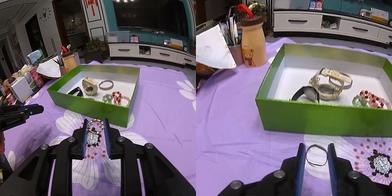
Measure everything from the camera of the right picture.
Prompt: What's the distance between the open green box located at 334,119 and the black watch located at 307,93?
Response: Approximately 97 mm.

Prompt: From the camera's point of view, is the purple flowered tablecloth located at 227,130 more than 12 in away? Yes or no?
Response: No.

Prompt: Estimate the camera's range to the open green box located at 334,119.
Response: 199 mm from the camera.

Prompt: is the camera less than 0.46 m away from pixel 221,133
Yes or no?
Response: Yes.

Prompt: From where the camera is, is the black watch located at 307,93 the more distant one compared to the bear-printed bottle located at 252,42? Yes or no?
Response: No.

